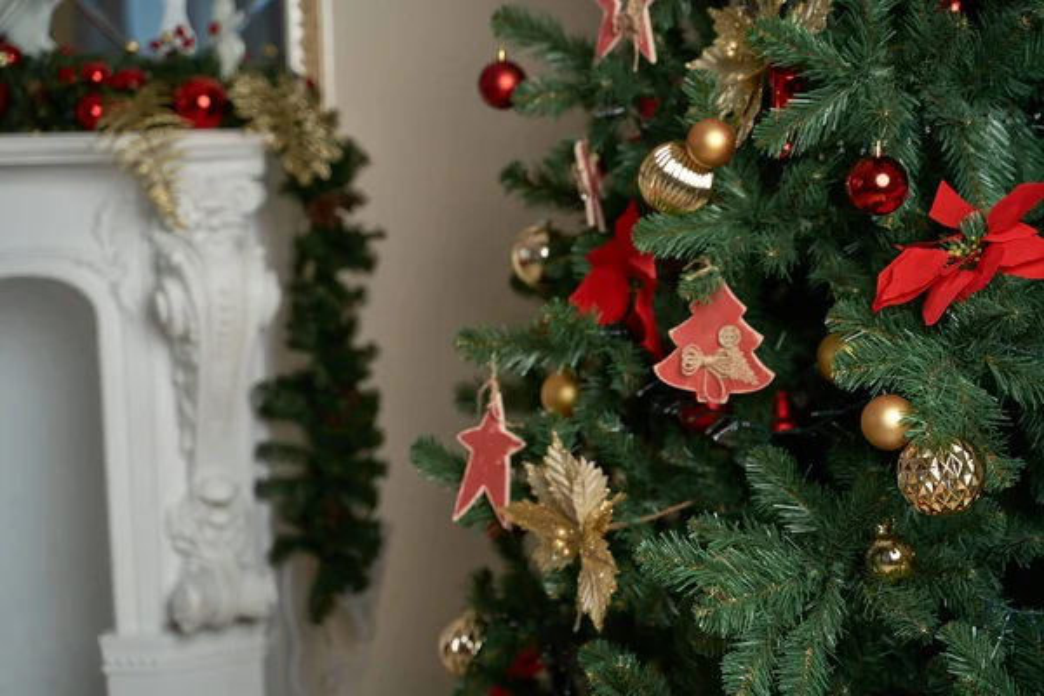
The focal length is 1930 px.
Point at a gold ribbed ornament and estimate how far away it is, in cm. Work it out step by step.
Pixel: (940, 479)
Opposite edges: (898, 475), (983, 481)
Size in the image = √((983 − 898)² + (481 − 475)²) = 85 px
Actual size ≈ 7.4 cm
Depth = focal length × actual size / size in the image = 1930 × 7.4 / 85 = 168.0 cm
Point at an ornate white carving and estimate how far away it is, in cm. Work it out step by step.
Pixel: (213, 392)
Opposite edges: (213, 180), (216, 625)
Size in the image = √((216 − 213)² + (625 − 180)²) = 445 px
Actual size ≈ 64.3 cm
Depth = focal length × actual size / size in the image = 1930 × 64.3 / 445 = 278.9 cm
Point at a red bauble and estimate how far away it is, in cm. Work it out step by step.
Pixel: (877, 185)
Opposite edges: (844, 181), (909, 190)
Size in the image = √((909 − 844)² + (190 − 181)²) = 66 px
Actual size ≈ 5.9 cm
Depth = focal length × actual size / size in the image = 1930 × 5.9 / 66 = 172.5 cm
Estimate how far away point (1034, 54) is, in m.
1.788
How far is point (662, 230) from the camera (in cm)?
186.0
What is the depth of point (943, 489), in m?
1.679
